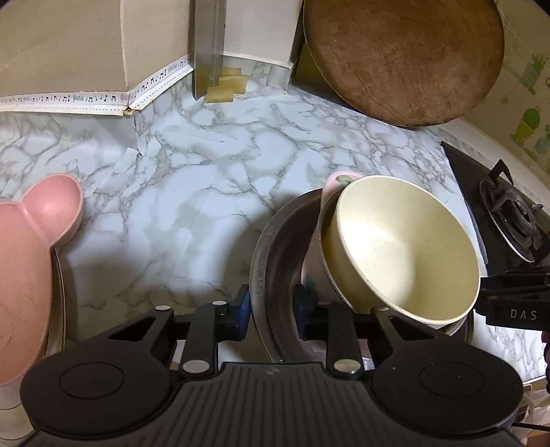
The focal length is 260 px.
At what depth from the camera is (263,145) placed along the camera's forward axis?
0.32 m

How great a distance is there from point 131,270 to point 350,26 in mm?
450

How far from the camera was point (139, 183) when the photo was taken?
25.0 centimetres

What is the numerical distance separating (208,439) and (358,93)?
50.0cm

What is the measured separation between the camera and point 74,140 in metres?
0.27

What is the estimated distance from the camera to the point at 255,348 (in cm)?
17.9

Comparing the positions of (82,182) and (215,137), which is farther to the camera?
(215,137)

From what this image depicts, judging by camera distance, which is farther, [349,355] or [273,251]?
[273,251]

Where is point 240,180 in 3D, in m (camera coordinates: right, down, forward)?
(-0.035, -0.054, 0.276)

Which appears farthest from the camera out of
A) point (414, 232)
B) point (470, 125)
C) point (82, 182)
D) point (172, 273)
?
point (470, 125)

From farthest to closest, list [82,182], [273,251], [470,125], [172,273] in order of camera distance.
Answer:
[470,125], [82,182], [172,273], [273,251]

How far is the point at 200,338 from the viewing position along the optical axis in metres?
0.07

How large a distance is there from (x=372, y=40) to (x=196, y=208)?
0.38 m

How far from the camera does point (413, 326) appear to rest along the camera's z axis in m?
0.08

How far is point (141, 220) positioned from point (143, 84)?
0.560 feet

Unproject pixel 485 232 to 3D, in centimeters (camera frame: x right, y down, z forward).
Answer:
(34.3, 0.6, 31.0)

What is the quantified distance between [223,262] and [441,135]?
23.20 inches

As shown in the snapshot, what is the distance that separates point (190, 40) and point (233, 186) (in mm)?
259

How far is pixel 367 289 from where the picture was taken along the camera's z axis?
11.0 cm

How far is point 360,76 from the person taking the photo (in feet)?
1.24

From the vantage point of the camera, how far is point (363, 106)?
0.43 meters

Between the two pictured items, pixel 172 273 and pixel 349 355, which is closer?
pixel 349 355

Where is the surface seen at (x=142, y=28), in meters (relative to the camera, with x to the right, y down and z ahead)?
(-0.143, -0.221, 0.191)
